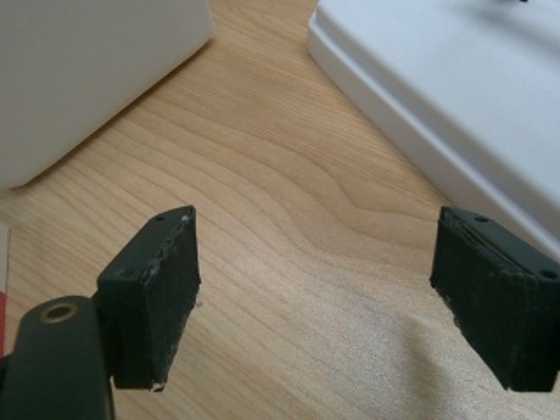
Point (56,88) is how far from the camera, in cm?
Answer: Approx. 17.0 cm
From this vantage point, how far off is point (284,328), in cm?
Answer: Approx. 12.9 cm
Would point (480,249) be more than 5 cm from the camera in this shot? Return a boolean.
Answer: True
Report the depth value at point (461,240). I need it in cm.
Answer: Approx. 8.5 cm
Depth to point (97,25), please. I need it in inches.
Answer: Approx. 6.8 in
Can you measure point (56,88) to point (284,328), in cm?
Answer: Approx. 14.5 cm
